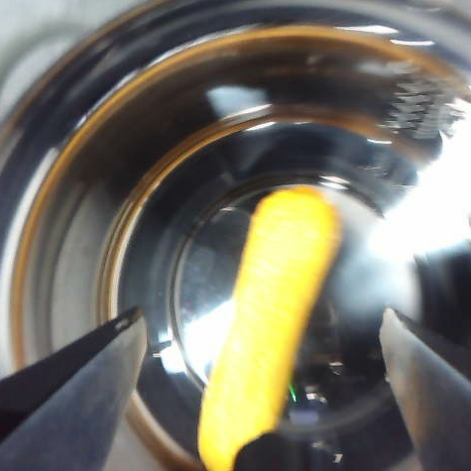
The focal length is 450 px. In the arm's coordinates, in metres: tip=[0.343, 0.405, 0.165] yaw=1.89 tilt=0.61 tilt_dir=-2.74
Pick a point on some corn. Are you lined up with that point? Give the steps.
Corn: pixel (271, 323)
Going straight down, the gripper lands at: (269, 324)
Gap right in the picture ≈ 0.000 m
Gap up in the picture ≈ 0.000 m
Picture right, in the arm's axes = (cos(yaw), sin(yaw)) = (cos(1.89), sin(1.89)) = (-0.314, 0.949)
Picture up, in the arm's axes = (-sin(yaw), cos(yaw)) = (-0.949, -0.314)
Move = gap right * picture right + gap up * picture up = 0.000 * (-0.314, 0.949) + 0.000 * (-0.949, -0.314) = (0.000, 0.000) m
Target = tip + move = (0.343, 0.405) + (0.000, 0.000) = (0.343, 0.405) m
Distance to move = sqrt(0.000^2 + 0.000^2) = 0.000 m
Lined up (within 0.02 m)? 0.000 < 0.02, so yes
